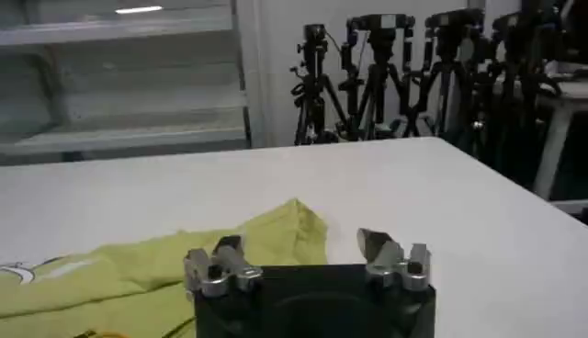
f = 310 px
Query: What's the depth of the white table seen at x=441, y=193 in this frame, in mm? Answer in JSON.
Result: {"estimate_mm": 437}
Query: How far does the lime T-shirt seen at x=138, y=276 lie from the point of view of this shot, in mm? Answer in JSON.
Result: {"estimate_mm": 309}
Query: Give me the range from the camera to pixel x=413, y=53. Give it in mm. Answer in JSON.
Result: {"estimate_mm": 1503}
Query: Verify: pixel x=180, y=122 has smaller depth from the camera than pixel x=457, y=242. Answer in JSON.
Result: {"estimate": false}
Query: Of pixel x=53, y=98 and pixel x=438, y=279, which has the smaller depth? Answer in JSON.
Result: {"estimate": "pixel x=438, y=279"}
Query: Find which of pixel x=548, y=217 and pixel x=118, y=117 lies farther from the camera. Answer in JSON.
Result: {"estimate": "pixel x=118, y=117"}
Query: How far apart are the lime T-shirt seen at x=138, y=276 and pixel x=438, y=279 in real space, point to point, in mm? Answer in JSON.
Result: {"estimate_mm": 296}
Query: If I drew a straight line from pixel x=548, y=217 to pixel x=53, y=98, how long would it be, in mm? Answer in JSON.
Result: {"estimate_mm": 1776}
